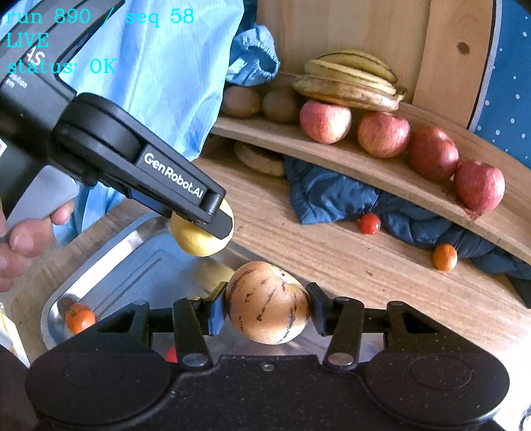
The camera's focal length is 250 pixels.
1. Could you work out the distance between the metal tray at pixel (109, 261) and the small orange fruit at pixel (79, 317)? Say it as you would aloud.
Eight centimetres
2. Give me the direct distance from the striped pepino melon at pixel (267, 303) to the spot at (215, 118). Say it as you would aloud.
Thirty centimetres
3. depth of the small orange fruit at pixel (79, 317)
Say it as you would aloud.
Sixteen centimetres
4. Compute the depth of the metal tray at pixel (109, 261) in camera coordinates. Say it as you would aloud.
Twenty-two centimetres
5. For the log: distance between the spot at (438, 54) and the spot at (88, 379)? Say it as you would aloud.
Forty-one centimetres
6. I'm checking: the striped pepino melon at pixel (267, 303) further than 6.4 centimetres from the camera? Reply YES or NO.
YES
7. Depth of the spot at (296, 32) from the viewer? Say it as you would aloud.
Twenty-nine centimetres
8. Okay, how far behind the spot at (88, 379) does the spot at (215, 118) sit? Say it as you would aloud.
Twenty-eight centimetres
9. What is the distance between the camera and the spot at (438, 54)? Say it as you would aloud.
Twenty centimetres
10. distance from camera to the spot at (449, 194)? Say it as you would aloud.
Twenty-four centimetres
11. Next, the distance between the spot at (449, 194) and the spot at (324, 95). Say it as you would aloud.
Nineteen centimetres
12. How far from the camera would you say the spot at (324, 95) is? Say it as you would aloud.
Twenty-five centimetres
